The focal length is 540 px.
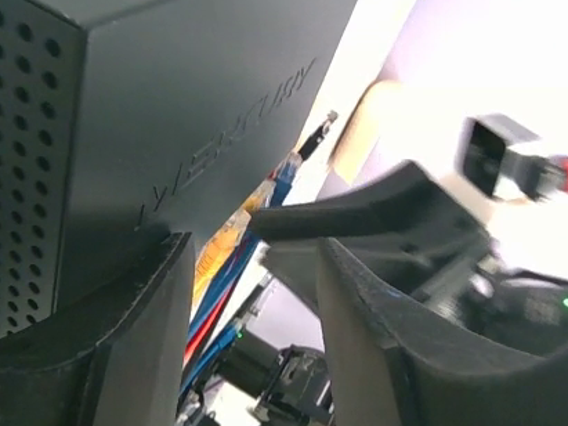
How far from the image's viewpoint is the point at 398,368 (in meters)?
0.07

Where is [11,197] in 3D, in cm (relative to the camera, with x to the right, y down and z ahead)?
(-4.5, -0.3, 8.8)

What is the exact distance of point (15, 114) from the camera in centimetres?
7.8

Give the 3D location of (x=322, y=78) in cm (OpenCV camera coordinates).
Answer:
(1.5, -5.5, 21.7)

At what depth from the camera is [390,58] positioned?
2.292 ft

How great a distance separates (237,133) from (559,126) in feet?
2.08

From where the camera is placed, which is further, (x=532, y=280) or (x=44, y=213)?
(x=532, y=280)

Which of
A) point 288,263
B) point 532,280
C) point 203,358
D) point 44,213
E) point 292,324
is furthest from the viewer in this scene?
point 292,324

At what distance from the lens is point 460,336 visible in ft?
0.27

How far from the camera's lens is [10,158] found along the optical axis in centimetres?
8.3

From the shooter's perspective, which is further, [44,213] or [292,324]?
[292,324]

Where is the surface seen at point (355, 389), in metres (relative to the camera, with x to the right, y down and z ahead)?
(0.012, 0.029, 0.091)

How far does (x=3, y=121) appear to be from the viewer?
3.12 inches

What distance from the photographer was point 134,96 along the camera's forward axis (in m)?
0.09

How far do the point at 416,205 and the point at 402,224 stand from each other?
1.5 cm

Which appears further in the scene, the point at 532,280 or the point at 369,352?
the point at 532,280

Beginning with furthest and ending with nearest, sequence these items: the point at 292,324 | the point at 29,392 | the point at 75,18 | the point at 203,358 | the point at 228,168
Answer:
the point at 292,324
the point at 203,358
the point at 228,168
the point at 75,18
the point at 29,392

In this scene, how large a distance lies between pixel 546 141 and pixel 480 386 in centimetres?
30.3

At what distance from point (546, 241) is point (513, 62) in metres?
0.24

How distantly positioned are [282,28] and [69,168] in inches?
3.12

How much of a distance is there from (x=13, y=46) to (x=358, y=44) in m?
0.39

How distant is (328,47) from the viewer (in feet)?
0.65

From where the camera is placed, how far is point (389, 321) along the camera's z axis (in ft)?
0.29
